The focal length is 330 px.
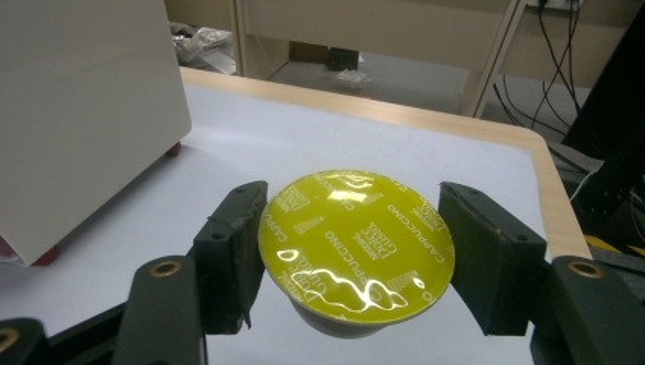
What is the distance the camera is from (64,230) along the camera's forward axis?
19.5cm

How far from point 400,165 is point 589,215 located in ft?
4.578

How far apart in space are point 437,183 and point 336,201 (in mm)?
211

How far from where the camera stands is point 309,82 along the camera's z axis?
1.984 m

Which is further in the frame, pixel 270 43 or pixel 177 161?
pixel 270 43

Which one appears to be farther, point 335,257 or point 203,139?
point 203,139

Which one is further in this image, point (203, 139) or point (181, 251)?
point (203, 139)

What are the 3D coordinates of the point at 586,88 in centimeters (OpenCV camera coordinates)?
(116.7, -41.2, 144.7)

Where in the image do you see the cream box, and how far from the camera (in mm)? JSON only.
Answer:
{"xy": [75, 114], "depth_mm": 185}

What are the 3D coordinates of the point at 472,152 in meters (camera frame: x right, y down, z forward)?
(0.146, -0.029, 0.321)

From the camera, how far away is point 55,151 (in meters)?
0.179

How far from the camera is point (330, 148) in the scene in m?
0.314

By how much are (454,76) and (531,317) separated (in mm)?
2387

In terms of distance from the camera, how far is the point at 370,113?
412mm

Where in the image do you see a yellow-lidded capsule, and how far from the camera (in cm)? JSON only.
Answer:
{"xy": [355, 242], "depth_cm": 8.5}

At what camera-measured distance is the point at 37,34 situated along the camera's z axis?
0.158 m

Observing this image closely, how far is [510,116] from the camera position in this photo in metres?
1.790

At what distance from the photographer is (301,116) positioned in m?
0.355

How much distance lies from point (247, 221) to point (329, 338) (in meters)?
0.127
